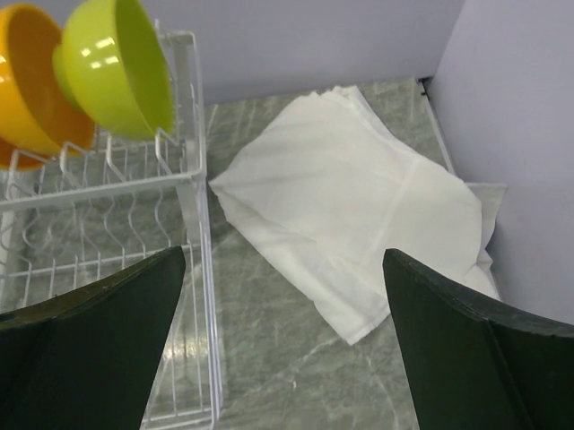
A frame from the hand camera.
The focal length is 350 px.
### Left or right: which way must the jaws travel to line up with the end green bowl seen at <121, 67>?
left

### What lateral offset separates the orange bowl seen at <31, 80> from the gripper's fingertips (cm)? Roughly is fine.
18 cm to the left

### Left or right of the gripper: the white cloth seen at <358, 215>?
right

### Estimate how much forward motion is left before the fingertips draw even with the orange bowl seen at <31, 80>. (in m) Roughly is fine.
about 0.14 m

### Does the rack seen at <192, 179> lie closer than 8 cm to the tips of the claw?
no

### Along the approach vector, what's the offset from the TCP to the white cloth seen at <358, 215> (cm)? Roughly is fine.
about 21 cm

